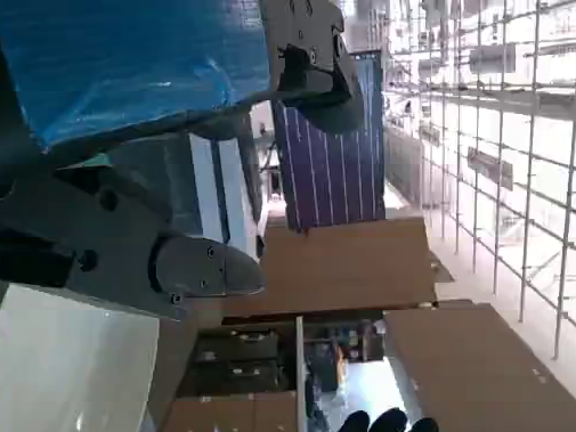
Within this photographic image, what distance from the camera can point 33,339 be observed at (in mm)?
335

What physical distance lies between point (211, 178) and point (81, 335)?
0.967 metres

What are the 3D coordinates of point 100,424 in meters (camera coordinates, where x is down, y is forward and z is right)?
(0.179, 0.384, -0.161)

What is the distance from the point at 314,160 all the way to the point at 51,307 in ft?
3.916

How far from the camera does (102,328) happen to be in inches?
16.62

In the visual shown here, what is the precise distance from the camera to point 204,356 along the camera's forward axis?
2.154 meters

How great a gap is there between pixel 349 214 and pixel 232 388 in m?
0.985

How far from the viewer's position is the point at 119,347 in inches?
16.99

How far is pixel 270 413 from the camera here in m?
1.759

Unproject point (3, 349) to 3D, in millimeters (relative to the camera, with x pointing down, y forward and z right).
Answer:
(91, 304, -195)

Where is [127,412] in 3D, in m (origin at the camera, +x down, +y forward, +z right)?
(0.176, 0.402, -0.145)

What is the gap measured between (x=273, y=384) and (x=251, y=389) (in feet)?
0.316

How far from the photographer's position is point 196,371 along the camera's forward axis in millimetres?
2056

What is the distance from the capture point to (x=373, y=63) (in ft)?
4.504

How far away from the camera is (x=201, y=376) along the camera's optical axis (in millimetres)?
2026

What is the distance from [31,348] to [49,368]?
3.1 centimetres

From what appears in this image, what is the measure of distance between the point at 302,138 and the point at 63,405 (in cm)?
120.3

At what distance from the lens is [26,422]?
0.324m
